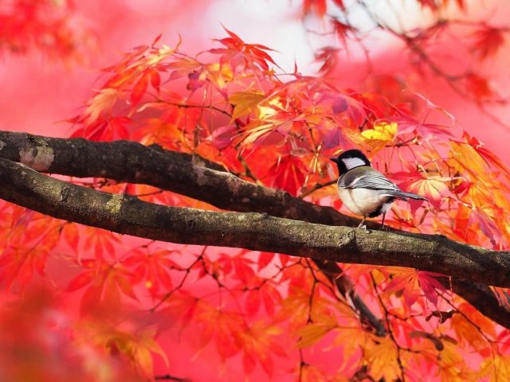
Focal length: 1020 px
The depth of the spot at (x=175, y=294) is 1.408 metres.
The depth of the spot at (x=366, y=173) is 1.200 metres.
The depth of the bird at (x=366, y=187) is 1.175 metres.
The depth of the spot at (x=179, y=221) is 1.038 metres.
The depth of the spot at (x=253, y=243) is 1.052 metres.
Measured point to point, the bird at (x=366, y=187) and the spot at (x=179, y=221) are 0.249 metres apart.
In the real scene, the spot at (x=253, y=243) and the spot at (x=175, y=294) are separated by 0.382 metres, point to point.
